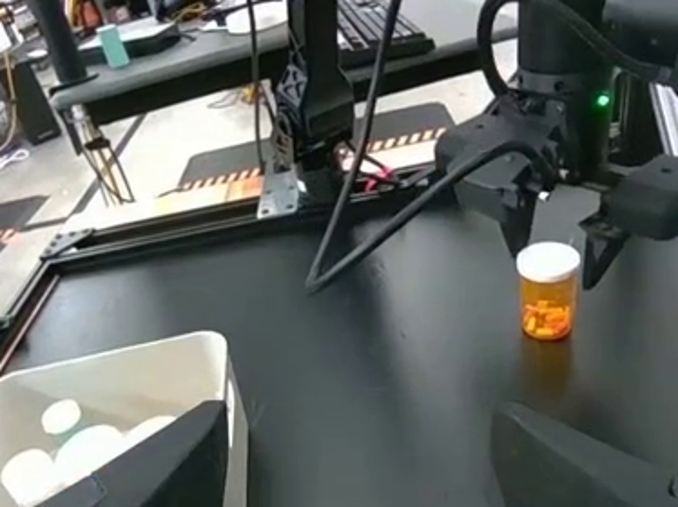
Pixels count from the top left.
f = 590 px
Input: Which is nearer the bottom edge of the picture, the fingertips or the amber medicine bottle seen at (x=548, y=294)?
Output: the fingertips
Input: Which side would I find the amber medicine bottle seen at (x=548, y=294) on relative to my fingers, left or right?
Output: right
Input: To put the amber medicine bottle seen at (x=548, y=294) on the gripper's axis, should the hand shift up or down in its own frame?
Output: down
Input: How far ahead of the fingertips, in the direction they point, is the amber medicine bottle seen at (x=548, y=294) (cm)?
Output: 33.2 cm
